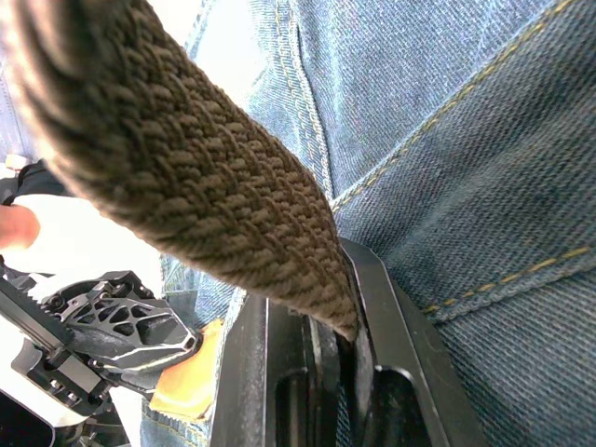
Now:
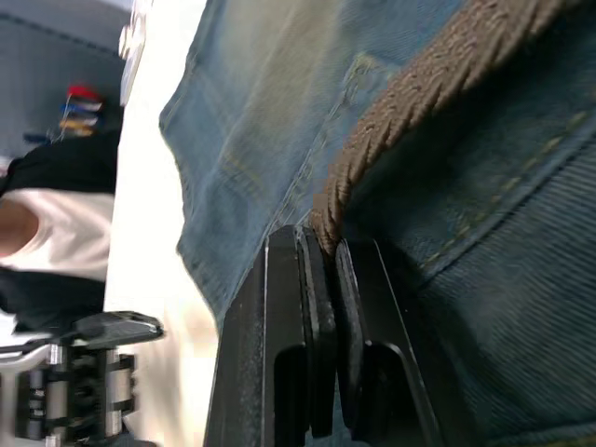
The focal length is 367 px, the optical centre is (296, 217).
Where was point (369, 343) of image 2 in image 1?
on the gripper
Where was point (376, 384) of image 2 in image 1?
on the gripper
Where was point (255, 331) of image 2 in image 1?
on the gripper
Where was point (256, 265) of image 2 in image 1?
on the gripper
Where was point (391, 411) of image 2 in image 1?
on the gripper
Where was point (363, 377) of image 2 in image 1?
on the gripper
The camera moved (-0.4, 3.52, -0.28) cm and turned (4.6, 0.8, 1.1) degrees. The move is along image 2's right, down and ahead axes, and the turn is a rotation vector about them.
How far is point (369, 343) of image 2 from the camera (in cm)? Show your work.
Match in image 1: it moves with the camera, so can't triangulate
Depth ~ 5.6 cm
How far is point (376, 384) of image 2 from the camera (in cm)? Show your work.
Match in image 1: it moves with the camera, so can't triangulate
Depth ~ 5.8 cm
